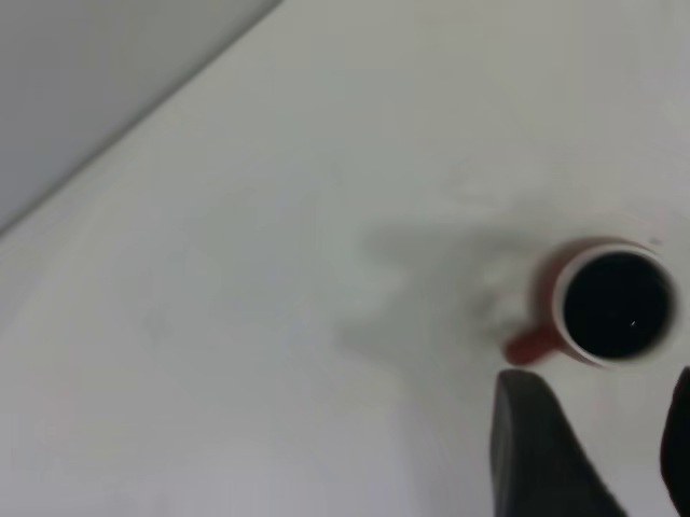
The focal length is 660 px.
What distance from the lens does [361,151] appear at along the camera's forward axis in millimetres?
557

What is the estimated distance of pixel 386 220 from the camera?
55.3cm

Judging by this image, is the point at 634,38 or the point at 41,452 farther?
the point at 41,452

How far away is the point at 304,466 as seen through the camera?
565mm

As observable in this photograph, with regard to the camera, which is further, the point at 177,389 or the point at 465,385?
the point at 177,389

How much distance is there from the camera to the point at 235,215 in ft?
1.894

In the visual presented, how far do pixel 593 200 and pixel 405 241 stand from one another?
151 mm

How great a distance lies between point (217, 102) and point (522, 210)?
27.7 centimetres

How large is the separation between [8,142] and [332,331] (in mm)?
320

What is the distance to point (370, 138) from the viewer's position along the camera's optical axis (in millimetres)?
556

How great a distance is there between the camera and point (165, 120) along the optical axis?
589mm

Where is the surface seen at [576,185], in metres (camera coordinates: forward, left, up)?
(0.527, -0.177, 0.064)

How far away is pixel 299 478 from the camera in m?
0.566

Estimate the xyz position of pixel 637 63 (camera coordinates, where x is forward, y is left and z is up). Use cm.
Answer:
(51.8, -22.1, 15.8)

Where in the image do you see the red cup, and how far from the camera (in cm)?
[561, 283], 44.5 cm

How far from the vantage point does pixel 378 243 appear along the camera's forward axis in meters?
0.554

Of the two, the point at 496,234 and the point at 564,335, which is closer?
the point at 564,335

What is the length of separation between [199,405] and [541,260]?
12.47 inches
